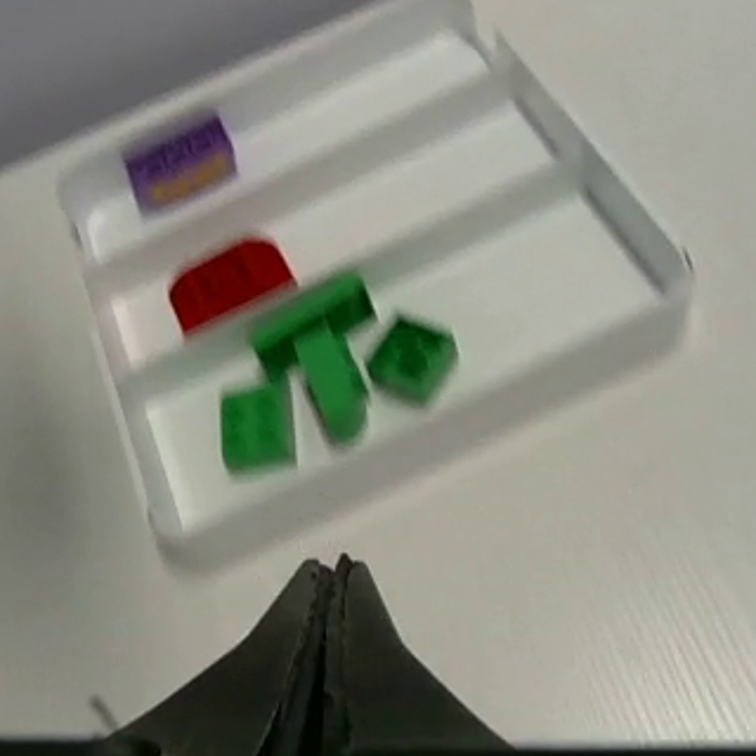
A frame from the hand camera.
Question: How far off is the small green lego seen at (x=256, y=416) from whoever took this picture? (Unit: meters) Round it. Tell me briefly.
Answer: About 0.44 m from the camera.

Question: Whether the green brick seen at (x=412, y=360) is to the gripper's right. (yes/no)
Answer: Yes.

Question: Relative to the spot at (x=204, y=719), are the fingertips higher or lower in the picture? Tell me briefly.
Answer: In the picture, the fingertips appear higher than the spot at (x=204, y=719).

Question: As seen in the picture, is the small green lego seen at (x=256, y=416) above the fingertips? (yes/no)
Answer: Yes.

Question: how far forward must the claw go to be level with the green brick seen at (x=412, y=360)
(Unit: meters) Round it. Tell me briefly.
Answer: Roughly 0.24 m ahead of the tips.

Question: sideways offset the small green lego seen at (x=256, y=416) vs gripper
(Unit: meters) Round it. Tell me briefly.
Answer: Should be 0.05 m left.

